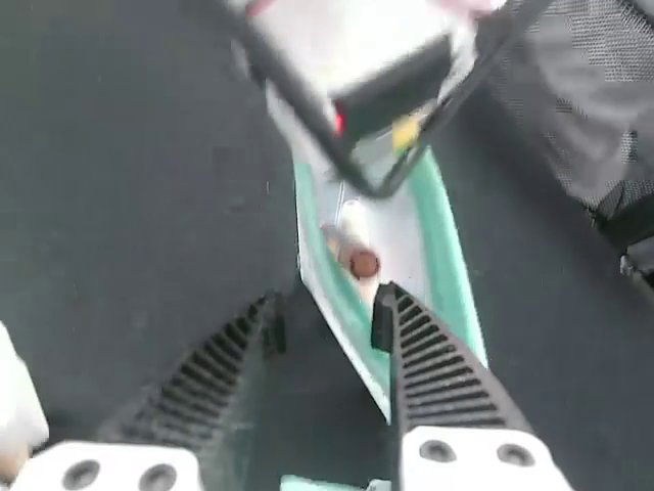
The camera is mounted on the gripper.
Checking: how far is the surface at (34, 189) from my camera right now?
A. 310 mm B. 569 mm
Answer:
A.
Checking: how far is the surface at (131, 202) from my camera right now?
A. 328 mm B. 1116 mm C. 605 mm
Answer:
A.
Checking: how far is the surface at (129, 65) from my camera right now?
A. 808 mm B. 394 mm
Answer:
B.
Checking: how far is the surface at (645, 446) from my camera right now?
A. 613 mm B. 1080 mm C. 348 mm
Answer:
C.
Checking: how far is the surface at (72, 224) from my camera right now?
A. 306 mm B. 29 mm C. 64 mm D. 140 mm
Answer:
A.
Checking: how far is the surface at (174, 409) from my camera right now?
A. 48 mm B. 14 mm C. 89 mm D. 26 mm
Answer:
C.
